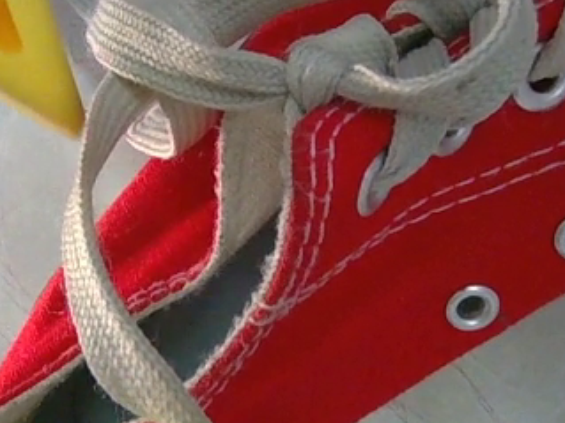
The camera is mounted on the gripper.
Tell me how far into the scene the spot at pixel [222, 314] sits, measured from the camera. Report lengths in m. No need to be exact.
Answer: It's about 0.11 m away.
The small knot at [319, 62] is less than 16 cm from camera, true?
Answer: Yep.
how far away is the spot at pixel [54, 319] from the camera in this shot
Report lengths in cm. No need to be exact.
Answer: It's roughly 13 cm from the lens.
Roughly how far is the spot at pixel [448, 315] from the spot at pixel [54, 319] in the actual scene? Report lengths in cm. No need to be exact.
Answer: About 7 cm apart.
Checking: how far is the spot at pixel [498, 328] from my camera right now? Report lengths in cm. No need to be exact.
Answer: That's 12 cm.
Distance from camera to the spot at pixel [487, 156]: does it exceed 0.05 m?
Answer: Yep.
